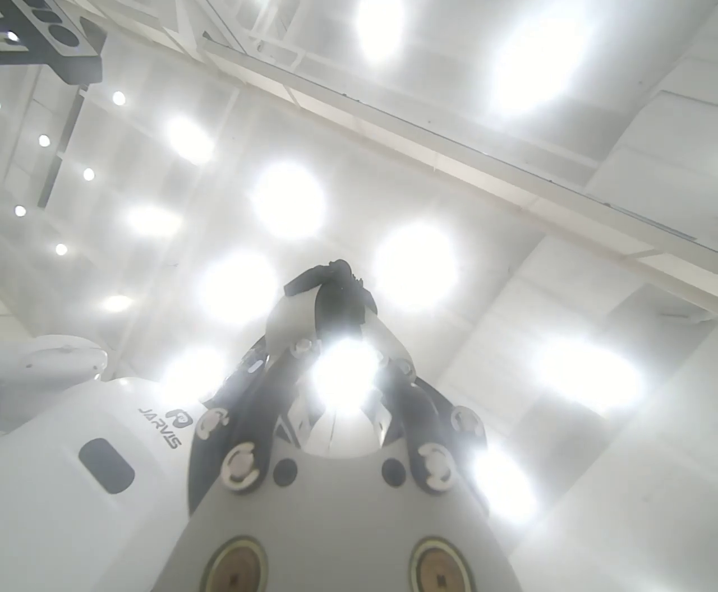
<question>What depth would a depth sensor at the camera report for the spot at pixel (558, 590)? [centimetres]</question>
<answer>~562 cm.</answer>
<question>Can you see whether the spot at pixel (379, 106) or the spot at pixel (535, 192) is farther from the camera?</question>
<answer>The spot at pixel (379, 106).</answer>
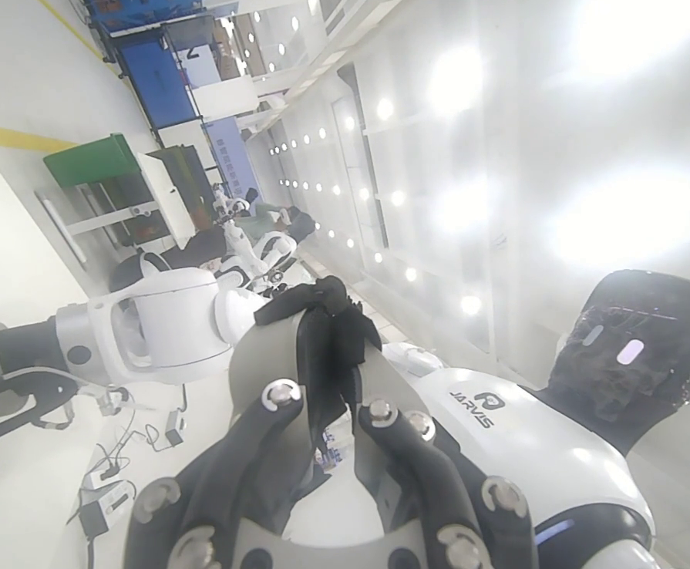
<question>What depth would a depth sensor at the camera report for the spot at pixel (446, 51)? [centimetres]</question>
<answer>~810 cm.</answer>
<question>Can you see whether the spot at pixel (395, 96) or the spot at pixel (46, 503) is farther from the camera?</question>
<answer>The spot at pixel (395, 96).</answer>
